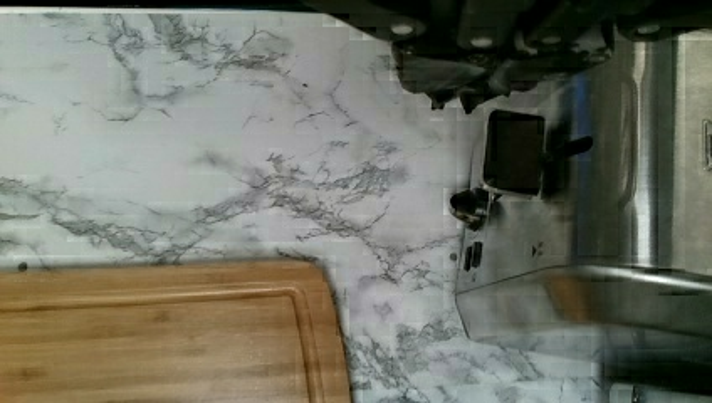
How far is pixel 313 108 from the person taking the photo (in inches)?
15.64

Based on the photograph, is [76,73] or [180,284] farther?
[76,73]

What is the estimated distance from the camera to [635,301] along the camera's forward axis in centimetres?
20.3

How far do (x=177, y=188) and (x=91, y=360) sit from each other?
0.401 ft

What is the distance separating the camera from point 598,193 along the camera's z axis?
0.700 feet

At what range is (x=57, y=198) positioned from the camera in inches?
14.12

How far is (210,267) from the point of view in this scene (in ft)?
1.109

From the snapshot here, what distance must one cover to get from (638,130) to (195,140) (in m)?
0.291

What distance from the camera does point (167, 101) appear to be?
0.388m

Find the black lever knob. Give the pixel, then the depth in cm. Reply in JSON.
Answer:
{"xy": [576, 146], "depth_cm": 22.5}

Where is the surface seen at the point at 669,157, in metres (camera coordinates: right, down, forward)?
(0.121, -0.015, 0.206)

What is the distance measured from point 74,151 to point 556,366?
0.372 m

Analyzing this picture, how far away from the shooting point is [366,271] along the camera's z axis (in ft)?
1.210

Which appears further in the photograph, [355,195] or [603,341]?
[355,195]

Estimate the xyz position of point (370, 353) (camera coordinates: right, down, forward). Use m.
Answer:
(0.004, 0.107, 0.353)

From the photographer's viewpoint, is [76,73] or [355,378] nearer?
[355,378]

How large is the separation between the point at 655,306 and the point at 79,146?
367 mm

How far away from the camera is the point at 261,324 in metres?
0.332
